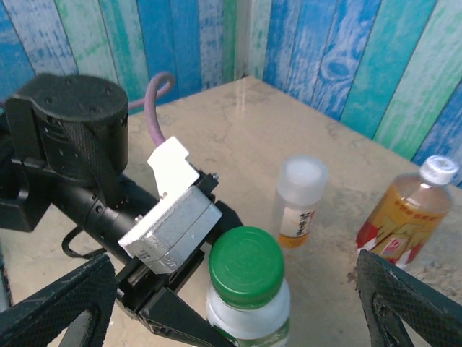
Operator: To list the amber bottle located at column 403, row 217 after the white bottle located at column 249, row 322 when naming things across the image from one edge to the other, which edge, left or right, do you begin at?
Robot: Left
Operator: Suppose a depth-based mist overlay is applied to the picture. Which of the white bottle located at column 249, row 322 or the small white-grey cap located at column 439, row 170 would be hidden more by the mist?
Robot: The small white-grey cap
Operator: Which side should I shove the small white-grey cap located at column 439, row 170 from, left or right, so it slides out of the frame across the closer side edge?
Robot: Left
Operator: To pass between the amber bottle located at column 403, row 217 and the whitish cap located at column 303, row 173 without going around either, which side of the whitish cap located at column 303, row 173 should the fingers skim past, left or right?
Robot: Right
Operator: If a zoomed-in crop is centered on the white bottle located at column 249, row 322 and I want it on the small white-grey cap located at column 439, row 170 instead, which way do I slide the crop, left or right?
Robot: Right
